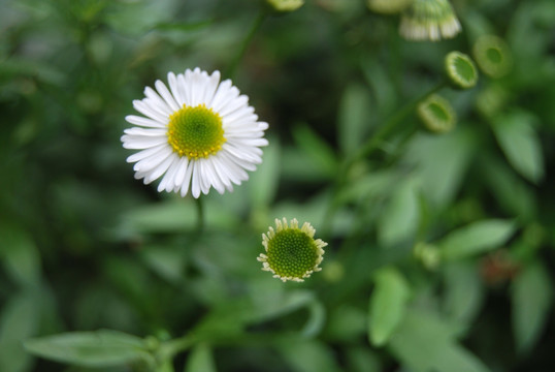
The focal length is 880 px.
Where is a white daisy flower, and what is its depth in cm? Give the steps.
Position in the image: (194, 134)
Edges: (124, 131), (266, 140)
Span in the image = √((266 − 124)² + (140 − 131)²) = 142 px
Real span ≈ 2.0 cm
Distance = focal length × real span / span in the image = 880 × 2.0 / 142 = 12.4 cm
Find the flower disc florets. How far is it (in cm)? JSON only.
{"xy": [291, 251], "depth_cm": 11.0}
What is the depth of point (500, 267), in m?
0.180
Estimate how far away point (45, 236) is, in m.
0.176
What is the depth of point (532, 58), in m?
0.181
